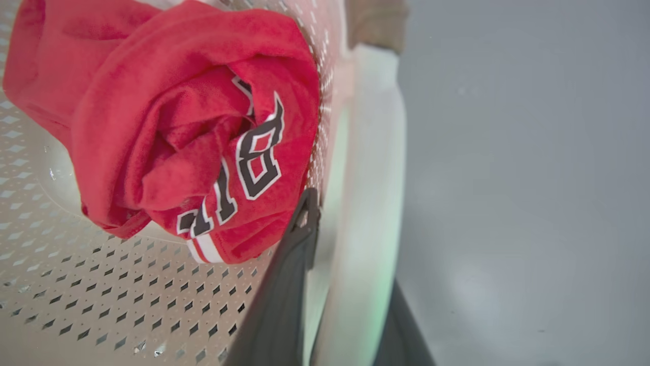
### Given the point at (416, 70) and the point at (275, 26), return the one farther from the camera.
point at (416, 70)

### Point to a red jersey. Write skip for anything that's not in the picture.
(177, 127)

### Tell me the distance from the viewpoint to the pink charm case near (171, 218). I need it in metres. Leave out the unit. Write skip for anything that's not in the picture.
skip

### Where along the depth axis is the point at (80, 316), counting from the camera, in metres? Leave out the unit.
0.190

